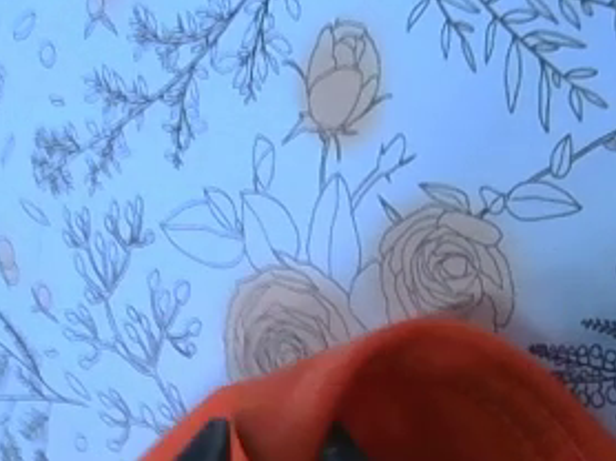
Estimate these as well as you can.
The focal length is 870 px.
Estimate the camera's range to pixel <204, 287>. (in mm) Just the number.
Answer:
191
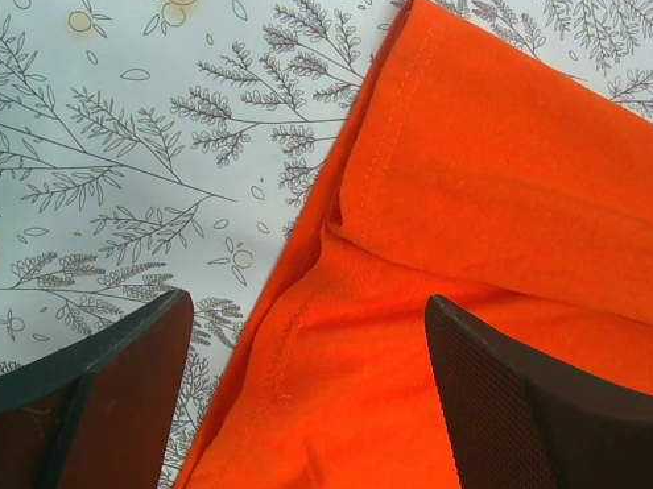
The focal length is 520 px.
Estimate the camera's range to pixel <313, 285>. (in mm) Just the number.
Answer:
228
